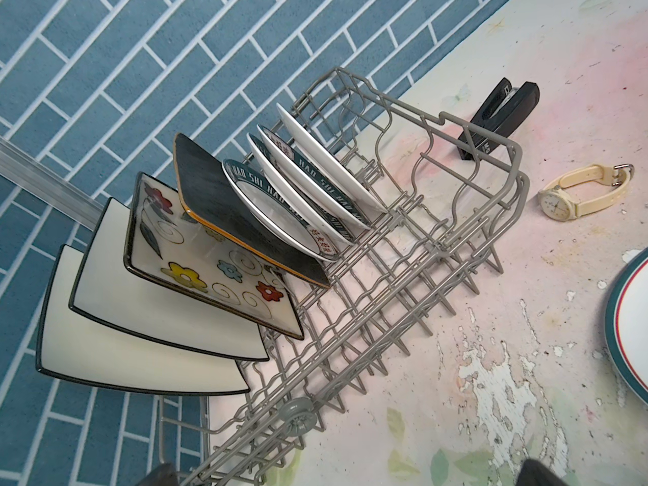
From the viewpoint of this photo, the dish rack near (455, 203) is 39 cm away.
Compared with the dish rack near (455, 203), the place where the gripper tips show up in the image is lower.
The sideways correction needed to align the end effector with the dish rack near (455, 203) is 12 cm right.
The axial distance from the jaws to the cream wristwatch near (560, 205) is 24 cm.
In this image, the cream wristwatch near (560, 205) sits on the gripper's right.
